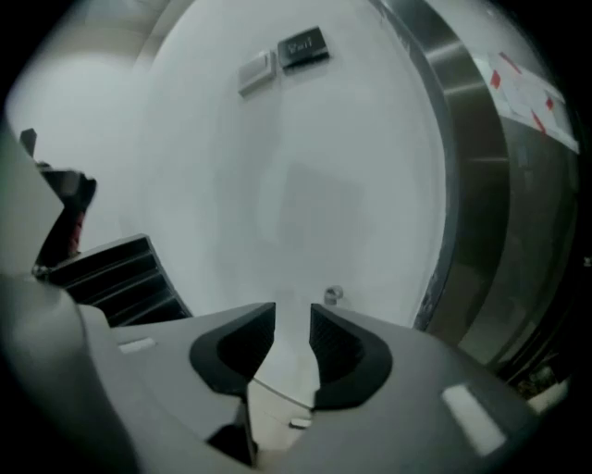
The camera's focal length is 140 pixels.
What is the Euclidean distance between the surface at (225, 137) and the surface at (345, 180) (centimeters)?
26.8cm
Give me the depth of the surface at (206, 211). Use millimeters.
330mm
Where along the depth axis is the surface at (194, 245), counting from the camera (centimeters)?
41.1cm
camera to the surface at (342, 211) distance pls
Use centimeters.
18.1cm
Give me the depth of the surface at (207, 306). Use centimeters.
49.4cm
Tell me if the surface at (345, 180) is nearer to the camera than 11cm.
no
